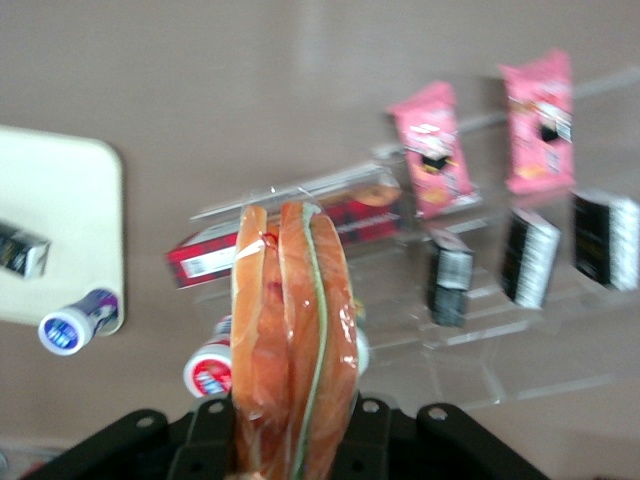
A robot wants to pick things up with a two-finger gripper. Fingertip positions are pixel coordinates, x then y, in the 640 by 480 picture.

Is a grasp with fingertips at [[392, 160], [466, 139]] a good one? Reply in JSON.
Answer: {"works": true}

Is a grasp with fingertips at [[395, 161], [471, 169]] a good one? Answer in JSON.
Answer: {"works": true}

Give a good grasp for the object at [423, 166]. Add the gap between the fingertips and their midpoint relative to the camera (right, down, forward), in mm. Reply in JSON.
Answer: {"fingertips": [[396, 161], [462, 141]], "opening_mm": 70, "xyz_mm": [110, -93, 403]}

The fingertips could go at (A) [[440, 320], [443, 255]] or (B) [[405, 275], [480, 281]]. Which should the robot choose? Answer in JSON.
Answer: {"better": "B", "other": "finger_hits_object"}

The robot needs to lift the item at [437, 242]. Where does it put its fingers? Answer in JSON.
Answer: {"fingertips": [[415, 272], [472, 274]]}

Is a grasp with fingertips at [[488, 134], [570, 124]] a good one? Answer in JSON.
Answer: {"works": true}

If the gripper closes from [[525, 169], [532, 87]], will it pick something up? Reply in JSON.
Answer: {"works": false, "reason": "too_narrow"}

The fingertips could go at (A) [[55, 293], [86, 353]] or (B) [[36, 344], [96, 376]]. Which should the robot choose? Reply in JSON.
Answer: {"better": "A", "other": "misses"}

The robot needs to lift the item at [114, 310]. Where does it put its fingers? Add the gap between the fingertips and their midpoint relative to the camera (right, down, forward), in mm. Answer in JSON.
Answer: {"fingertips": [[58, 298], [98, 344]], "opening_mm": 75, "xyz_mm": [-311, 103, 484]}

